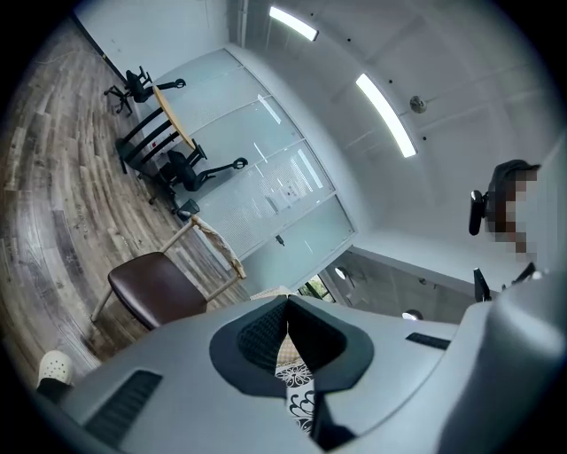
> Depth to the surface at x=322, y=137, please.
approx. 2.2 m
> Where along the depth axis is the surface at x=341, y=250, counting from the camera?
approx. 2.5 m
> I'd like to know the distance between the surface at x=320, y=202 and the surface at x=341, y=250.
approx. 1.0 m
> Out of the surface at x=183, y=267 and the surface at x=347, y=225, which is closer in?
the surface at x=183, y=267
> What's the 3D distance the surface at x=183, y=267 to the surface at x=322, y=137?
approx. 2.9 m
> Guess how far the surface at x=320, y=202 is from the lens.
approx. 2.3 m
